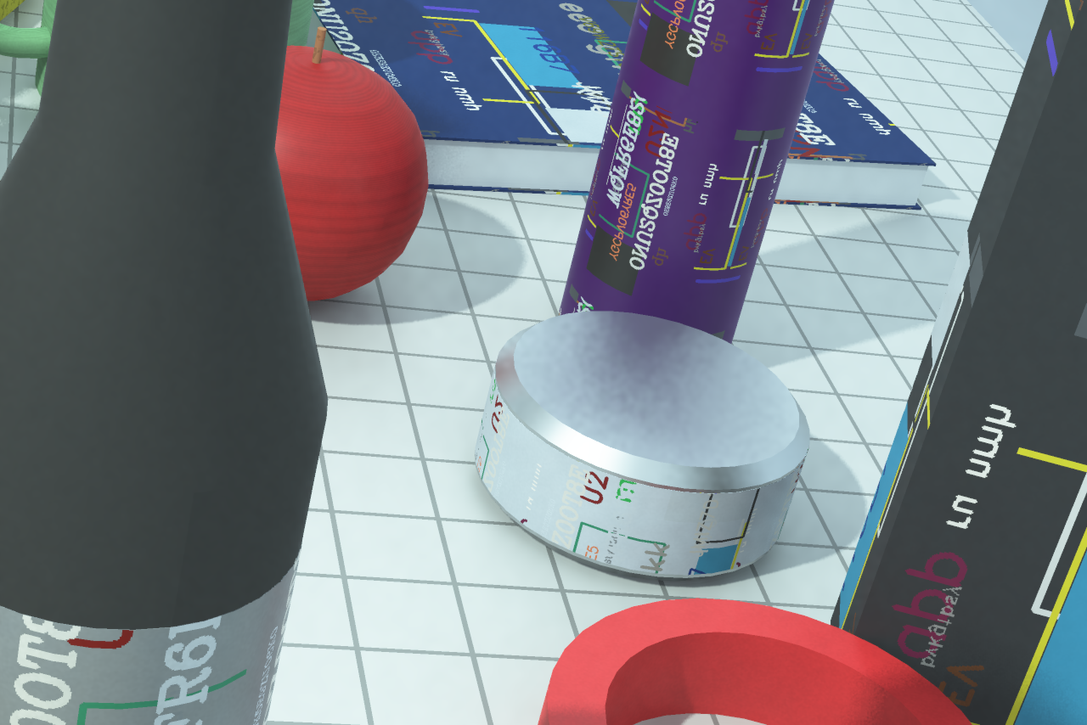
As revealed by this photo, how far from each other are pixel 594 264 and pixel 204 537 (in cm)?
34.0

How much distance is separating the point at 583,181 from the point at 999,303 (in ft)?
0.981

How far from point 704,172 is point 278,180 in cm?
31.5

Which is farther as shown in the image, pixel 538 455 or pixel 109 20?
pixel 538 455

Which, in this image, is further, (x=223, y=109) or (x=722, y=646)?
(x=722, y=646)

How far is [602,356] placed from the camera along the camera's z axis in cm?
56.7

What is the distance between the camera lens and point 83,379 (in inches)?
11.09

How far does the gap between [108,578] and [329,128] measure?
0.311 meters

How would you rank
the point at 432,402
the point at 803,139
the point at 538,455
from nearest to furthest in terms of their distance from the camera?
the point at 538,455 → the point at 432,402 → the point at 803,139

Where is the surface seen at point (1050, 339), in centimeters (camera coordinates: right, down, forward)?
(10.8, -0.5, 45.8)

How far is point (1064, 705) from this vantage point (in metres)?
0.500

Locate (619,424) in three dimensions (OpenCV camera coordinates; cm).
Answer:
(1.9, 1.5, 53.8)

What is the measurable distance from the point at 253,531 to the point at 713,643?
0.688ft

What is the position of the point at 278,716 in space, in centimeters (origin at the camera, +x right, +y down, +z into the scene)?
(-5.8, 7.7, 46.7)

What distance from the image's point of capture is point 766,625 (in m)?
0.495

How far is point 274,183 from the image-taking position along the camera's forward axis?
0.959 feet

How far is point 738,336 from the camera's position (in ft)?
2.207

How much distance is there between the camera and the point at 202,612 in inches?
11.86

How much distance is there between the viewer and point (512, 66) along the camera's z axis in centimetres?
77.7

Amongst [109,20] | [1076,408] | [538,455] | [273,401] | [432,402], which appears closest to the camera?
[109,20]

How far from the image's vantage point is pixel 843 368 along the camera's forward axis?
2.196 ft

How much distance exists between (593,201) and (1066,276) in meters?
0.200

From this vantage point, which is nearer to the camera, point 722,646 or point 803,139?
point 722,646
